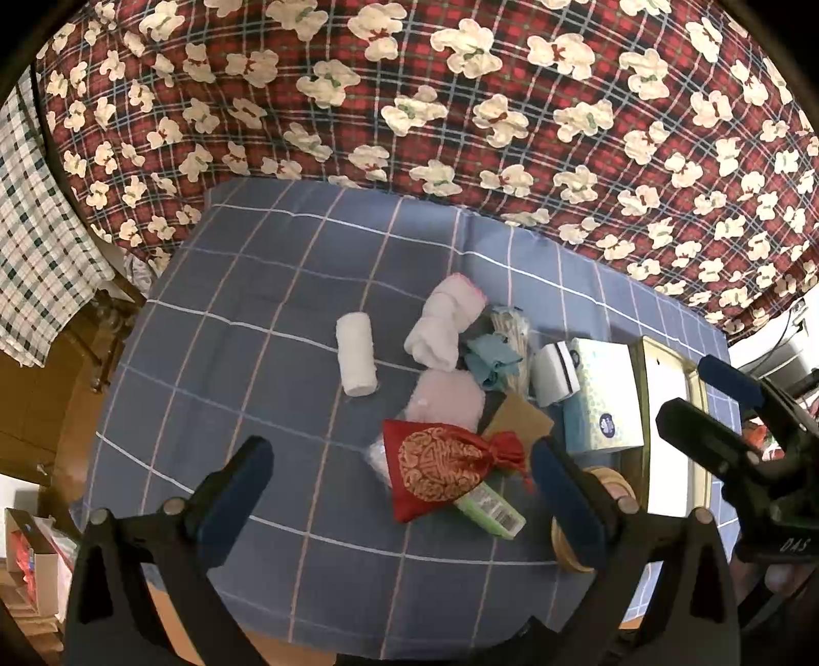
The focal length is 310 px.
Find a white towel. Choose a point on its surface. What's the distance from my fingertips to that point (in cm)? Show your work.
Where the fingertips would meet: pixel (400, 431), depth ≈ 13.1 cm
White towel: pixel (353, 331), depth ≈ 30.5 cm
Forward = object depth - fingertip depth = 30.5 - 13.1 = 17.4 cm
Right of the fingertips ≈ -4.6 cm
Down from the fingertips ≈ -5.2 cm
Straight-line distance = √(forward² + right² + down²) = √(17.4² + (-4.6)² + (-5.2)²) = 18.7 cm
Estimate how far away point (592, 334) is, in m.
0.392
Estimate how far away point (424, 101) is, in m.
0.280
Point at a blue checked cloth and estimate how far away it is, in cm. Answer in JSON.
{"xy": [229, 357], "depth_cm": 29.7}
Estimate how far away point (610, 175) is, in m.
0.307
